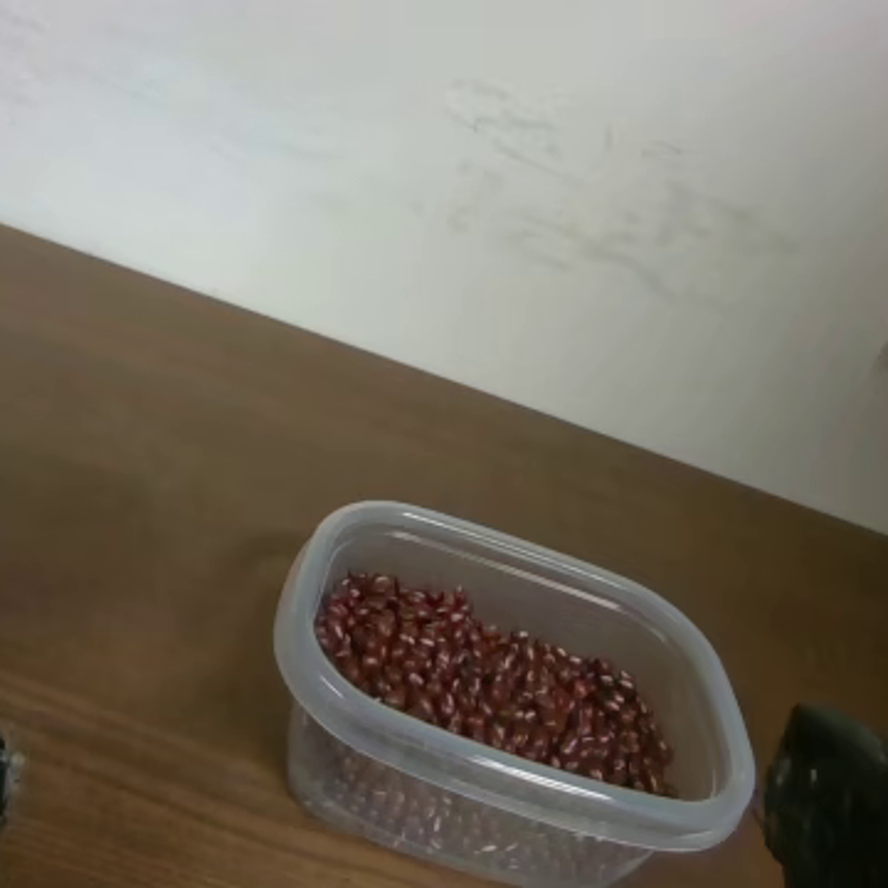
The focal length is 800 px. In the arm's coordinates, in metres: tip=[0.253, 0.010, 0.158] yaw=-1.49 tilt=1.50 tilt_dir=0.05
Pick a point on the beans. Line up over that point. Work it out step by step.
Beans: at (484, 684)
Where the gripper would land: below the image
Offset right in the image ≈ 0.072 m
Offset up in the image ≈ 0.144 m
Image right, in the arm's axes = (cos(yaw), sin(yaw)) = (cos(-1.49), sin(-1.49)) = (0.081, -0.997)
Image up, in the arm's axes = (-sin(yaw), cos(yaw)) = (0.997, 0.081)
Move = offset right × image right + offset up × image up = 0.072 × (0.081, -0.997) + 0.144 × (0.997, 0.081) = (0.149, -0.060) m
Goal = tip + move = (0.253, 0.010) + (0.149, -0.060) = (0.402, -0.050) m
Length of the move = √(0.149² + (-0.060)²) = 0.161 m
Lined up already (within 0.02 m)? 0.161 ≥ 0.02, so no
